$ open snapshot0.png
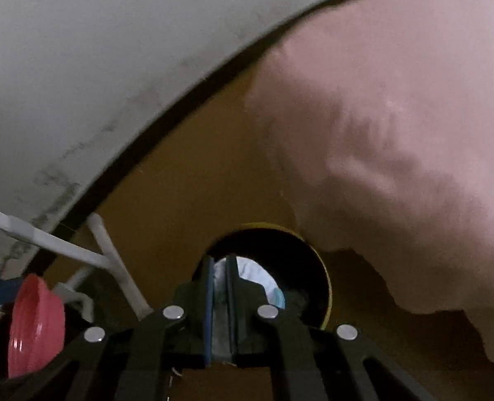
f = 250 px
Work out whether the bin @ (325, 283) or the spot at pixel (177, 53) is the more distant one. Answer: the spot at pixel (177, 53)
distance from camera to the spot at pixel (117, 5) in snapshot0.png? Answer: about 0.482 m
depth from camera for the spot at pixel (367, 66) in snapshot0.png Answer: about 0.295 m
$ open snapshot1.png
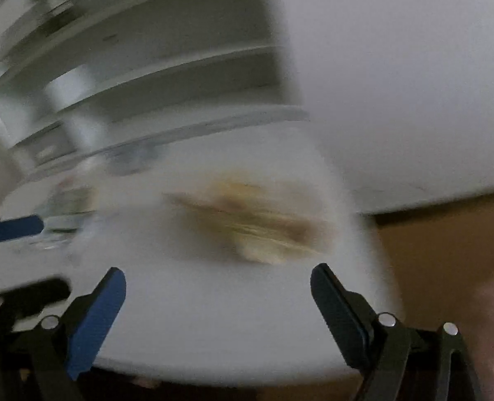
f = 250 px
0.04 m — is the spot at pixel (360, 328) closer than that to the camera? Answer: no
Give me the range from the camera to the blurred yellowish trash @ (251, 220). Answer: about 0.244 m
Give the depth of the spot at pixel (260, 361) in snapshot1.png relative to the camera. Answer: about 0.169 m
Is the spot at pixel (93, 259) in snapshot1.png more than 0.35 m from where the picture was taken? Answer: no
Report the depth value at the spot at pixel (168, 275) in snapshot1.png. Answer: about 0.241 m
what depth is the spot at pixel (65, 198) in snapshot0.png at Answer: about 0.751 m
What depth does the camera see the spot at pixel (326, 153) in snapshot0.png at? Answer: about 0.294 m
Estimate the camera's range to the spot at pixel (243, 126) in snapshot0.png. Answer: about 0.845 m
